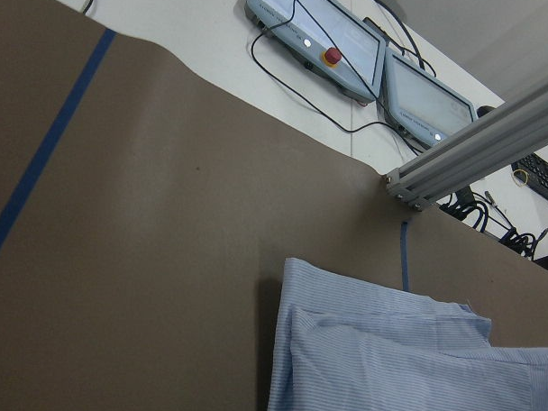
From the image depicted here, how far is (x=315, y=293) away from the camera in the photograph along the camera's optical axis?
0.400m

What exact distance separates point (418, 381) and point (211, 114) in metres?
0.347

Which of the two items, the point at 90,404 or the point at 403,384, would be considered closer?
the point at 90,404

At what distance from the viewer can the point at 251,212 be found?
0.410 m

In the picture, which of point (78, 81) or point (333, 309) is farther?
point (333, 309)

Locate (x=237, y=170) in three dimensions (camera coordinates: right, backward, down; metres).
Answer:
(-0.037, -0.422, -0.035)

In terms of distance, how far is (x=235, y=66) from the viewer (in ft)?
2.142

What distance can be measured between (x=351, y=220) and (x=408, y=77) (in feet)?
1.824

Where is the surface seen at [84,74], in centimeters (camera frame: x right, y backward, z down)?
(-16.8, -36.9, -11.6)

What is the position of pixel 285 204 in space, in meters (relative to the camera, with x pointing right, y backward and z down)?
(0.012, -0.440, -0.001)

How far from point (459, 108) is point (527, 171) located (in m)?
0.291

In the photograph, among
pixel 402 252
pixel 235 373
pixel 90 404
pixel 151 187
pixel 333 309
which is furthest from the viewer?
pixel 402 252

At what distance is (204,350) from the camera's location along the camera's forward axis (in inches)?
12.80

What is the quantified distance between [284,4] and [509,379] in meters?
0.669

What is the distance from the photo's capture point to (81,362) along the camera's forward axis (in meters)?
0.275

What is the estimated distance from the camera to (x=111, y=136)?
0.358 meters

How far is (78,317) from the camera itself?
285 mm

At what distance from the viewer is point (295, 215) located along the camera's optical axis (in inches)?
17.36

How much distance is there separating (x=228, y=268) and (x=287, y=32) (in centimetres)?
49.9

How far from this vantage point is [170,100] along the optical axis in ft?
1.349

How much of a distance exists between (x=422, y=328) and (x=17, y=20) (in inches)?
19.59

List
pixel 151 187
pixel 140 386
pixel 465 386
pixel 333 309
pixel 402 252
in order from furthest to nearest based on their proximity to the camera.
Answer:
pixel 402 252 > pixel 465 386 > pixel 333 309 > pixel 151 187 > pixel 140 386

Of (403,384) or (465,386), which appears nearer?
(403,384)
